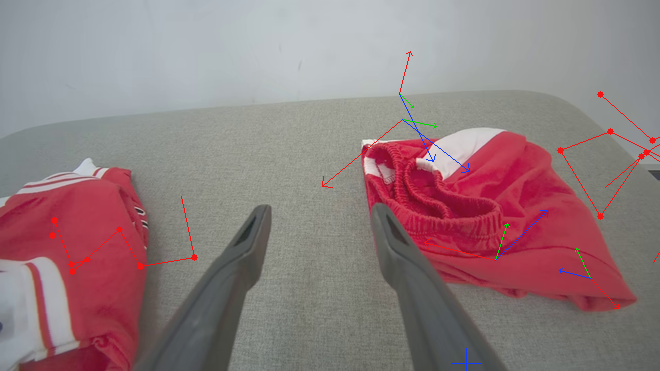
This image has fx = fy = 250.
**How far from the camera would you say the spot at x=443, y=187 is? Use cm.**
18.8 cm

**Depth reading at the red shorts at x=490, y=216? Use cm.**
14.3 cm

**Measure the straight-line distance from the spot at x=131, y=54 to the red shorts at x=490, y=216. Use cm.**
66.0 cm

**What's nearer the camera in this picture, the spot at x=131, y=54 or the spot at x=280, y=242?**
the spot at x=280, y=242

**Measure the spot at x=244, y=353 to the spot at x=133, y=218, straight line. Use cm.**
14.3 cm

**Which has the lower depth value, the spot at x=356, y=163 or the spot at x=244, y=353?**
the spot at x=244, y=353

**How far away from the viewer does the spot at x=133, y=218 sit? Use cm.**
20.7 cm

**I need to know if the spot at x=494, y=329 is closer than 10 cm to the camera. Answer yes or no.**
no

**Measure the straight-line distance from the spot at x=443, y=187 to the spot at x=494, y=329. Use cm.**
9.7 cm

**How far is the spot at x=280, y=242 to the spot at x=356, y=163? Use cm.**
11.2 cm

